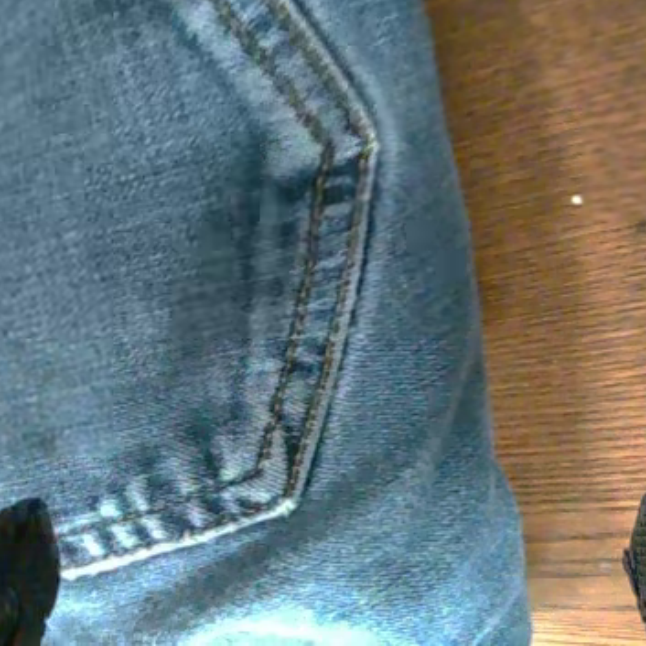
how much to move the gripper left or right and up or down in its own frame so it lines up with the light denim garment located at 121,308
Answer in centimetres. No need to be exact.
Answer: The gripper should go 4 centimetres left and 3 centimetres up.
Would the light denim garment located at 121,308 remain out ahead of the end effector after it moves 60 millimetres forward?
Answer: nope
